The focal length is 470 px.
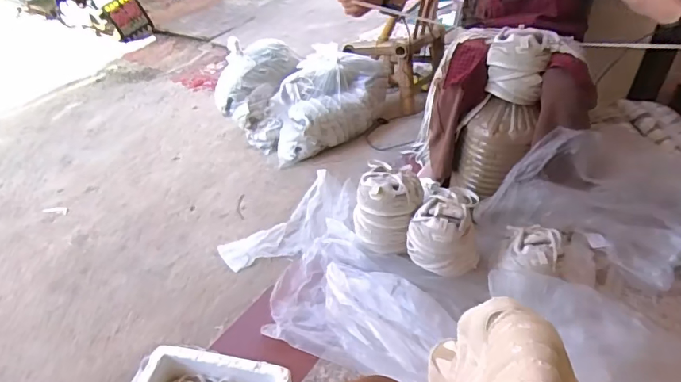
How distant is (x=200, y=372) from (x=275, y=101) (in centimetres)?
106.3

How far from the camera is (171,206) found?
1.482m

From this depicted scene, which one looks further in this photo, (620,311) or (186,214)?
(186,214)

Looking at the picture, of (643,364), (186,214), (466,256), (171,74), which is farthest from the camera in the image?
(171,74)

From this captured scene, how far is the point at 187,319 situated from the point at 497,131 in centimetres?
87.9

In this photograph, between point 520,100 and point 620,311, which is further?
point 520,100

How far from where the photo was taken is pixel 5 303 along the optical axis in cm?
124.2

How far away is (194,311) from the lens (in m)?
1.149

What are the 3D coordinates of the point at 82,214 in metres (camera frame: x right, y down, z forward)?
(-0.821, 0.074, 1.471)

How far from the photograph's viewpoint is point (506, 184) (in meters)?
1.121

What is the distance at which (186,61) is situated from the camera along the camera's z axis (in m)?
2.328

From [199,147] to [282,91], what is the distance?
0.423 metres

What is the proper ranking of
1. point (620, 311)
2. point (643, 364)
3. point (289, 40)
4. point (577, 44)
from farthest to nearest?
1. point (289, 40)
2. point (577, 44)
3. point (620, 311)
4. point (643, 364)

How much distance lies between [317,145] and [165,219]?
0.551 meters

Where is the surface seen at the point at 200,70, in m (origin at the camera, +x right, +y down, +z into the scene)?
(-0.691, -0.597, 2.294)

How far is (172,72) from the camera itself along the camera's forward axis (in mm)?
2212

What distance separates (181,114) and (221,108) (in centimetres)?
38.4

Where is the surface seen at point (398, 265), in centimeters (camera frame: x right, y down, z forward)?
(14.2, 18.4, 117.8)

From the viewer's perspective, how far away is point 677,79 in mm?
1504

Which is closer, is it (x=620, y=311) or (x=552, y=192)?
(x=620, y=311)

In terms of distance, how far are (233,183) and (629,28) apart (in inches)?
50.85

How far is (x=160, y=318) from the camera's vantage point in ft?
3.765

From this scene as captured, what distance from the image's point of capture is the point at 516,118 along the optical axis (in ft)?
3.770
